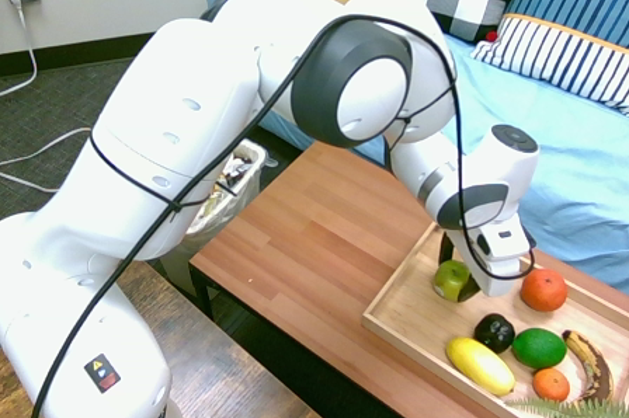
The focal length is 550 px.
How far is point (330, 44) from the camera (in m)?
0.41
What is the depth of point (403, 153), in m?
0.80
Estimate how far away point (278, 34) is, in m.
0.45
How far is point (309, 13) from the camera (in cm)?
44.4
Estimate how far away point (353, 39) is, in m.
0.41
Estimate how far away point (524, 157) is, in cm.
74.7
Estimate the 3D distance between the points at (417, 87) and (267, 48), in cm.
16.4
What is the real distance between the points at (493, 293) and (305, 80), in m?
0.59
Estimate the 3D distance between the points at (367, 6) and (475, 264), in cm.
53.3
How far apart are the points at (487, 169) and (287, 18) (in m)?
0.42
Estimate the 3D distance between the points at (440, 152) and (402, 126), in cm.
22.3
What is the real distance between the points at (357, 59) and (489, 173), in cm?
41.9
